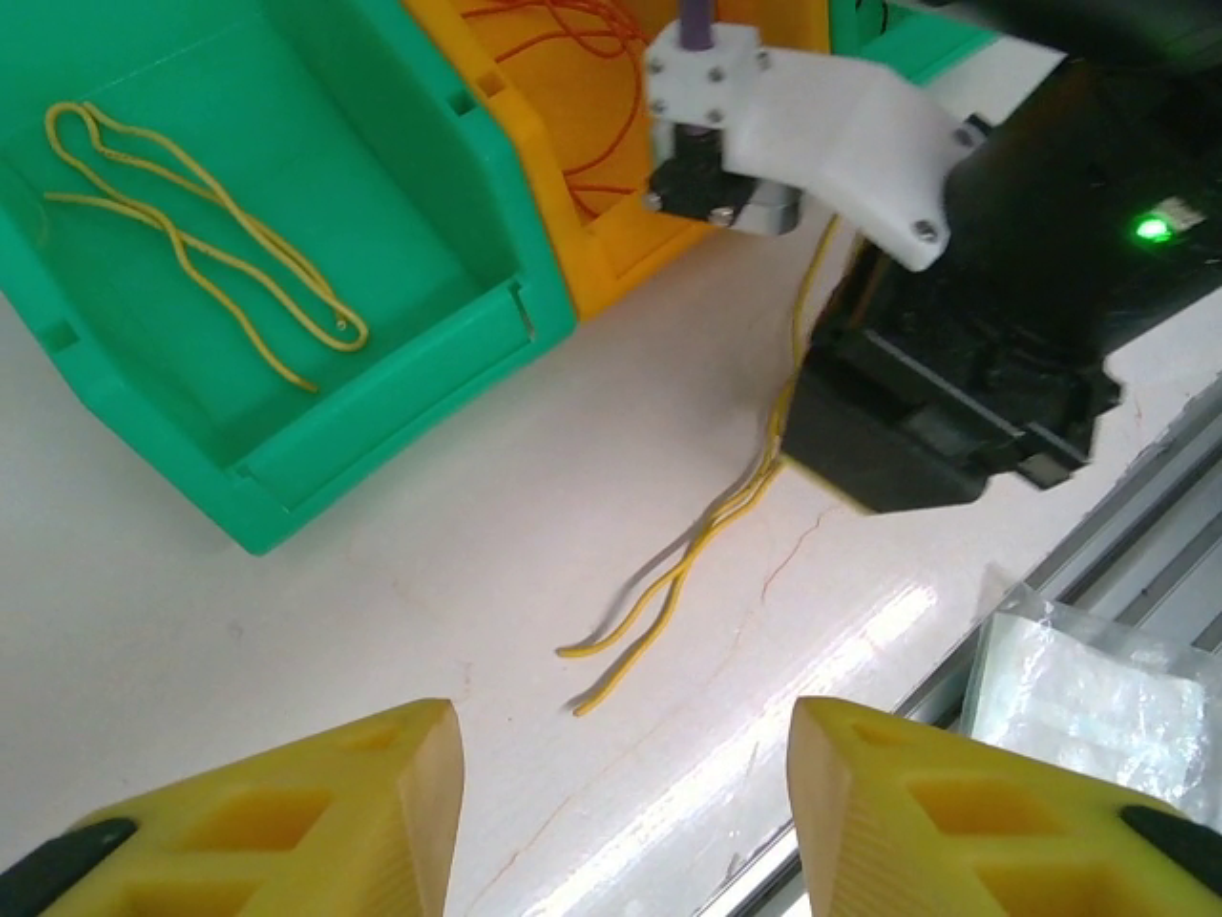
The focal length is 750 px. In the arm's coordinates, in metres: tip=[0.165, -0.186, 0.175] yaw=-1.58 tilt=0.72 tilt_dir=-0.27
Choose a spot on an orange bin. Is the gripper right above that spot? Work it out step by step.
Orange bin: at (562, 100)
Where the gripper would land: (517, 679)
Error right in the image ≈ 0.011 m
Error up in the image ≈ 0.212 m
Image right, in the arm's axes = (cos(yaw), sin(yaw)) = (cos(-1.58), sin(-1.58)) = (-0.009, -1.000)
Image up, in the arm's axes = (-sin(yaw), cos(yaw)) = (1.000, -0.009)
Move = error right × image right + error up × image up = 0.011 × (-0.009, -1.000) + 0.212 × (1.000, -0.009) = (0.212, -0.013) m
Goal = tip + move = (0.165, -0.186) + (0.212, -0.013) = (0.377, -0.199) m
Distance to move = √(0.212² + (-0.013)²) = 0.212 m
Lined up (within 0.02 m)? 0.212 ≥ 0.02, so no
